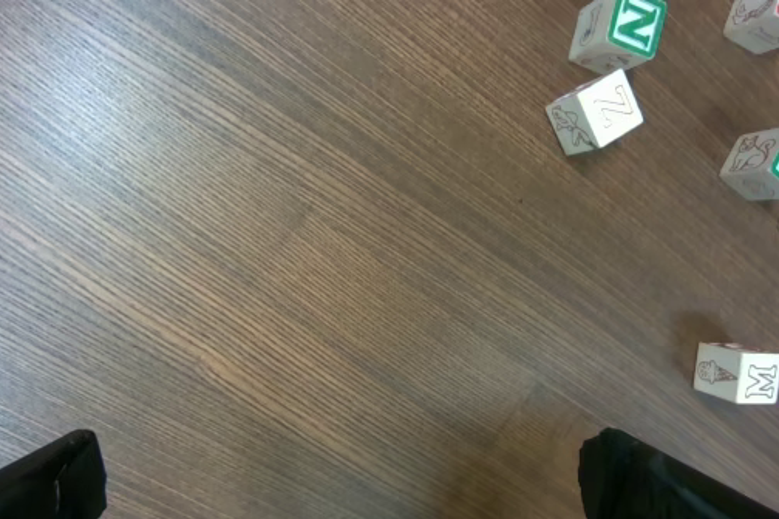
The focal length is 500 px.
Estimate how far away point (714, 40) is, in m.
0.29
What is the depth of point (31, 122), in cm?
22.5
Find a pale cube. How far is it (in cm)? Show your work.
Location: (739, 371)
Edges: (732, 400), (743, 346)
Size in the image = √((743 − 732)² + (400 − 346)²) = 55 px
Real size ≈ 3.2 cm
Distance from the camera = focal length × real size ÷ size in the image = 500 × 3.2 ÷ 55 = 29.1 cm
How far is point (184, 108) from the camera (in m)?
0.24
